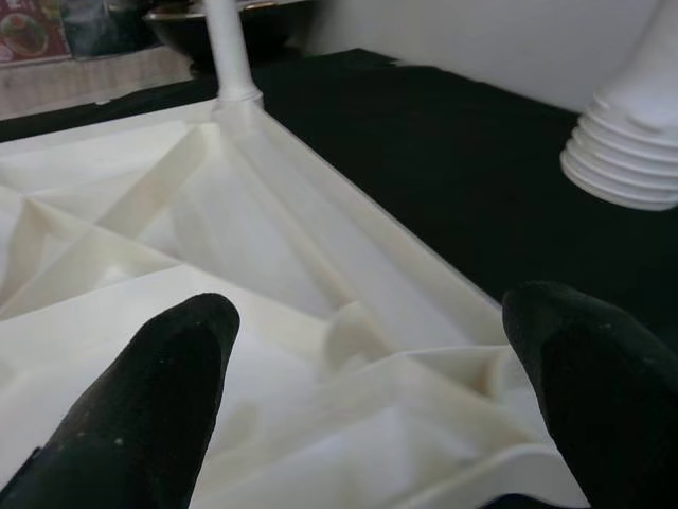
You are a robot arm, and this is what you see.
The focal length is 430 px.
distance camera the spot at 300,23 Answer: 81.5 centimeters.
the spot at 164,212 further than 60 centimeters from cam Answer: No.
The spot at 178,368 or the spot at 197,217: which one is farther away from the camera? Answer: The spot at 197,217.
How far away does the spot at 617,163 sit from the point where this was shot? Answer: 30.8 centimeters.
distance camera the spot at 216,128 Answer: 37.5 centimeters.
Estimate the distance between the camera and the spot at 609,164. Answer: 31.1 centimeters.
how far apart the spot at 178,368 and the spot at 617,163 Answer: 33.7 centimeters.
